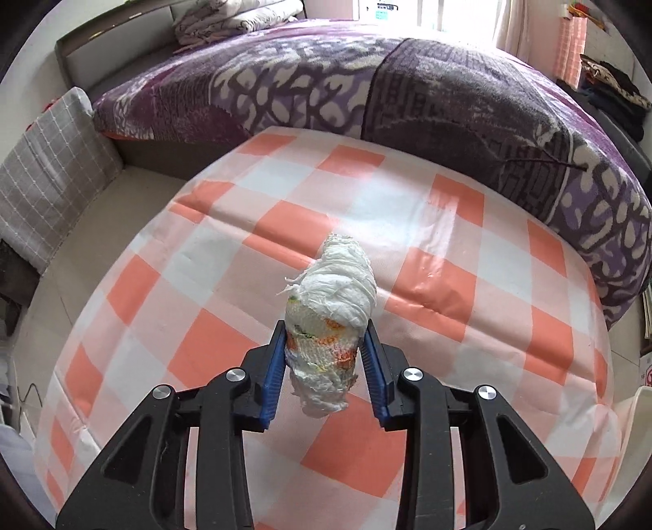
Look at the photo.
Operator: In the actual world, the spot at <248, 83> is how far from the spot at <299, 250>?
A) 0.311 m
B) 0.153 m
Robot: A
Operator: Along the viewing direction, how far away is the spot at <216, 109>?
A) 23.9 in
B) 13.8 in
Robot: B
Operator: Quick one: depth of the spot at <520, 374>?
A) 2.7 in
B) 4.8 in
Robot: B
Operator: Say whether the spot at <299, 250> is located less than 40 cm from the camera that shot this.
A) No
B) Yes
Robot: B
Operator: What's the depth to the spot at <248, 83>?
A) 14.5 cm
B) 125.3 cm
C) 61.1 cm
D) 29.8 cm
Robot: D
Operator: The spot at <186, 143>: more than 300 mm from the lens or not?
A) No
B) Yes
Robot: B
